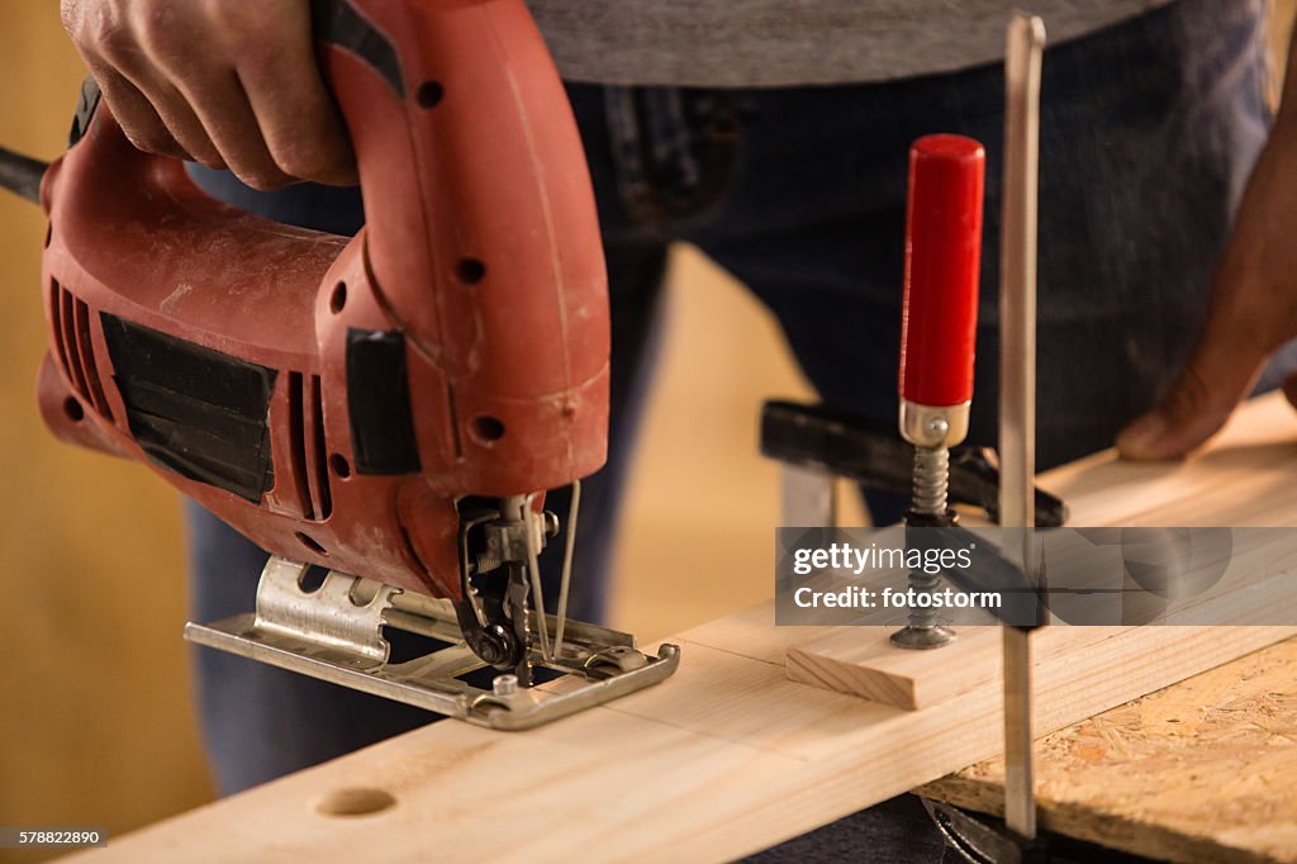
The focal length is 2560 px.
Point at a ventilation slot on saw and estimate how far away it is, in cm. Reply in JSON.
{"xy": [309, 445], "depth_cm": 82.6}
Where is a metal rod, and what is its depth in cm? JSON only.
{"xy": [1020, 383], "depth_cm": 76.1}
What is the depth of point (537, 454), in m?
0.784
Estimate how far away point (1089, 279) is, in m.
1.132
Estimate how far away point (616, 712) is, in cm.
81.7
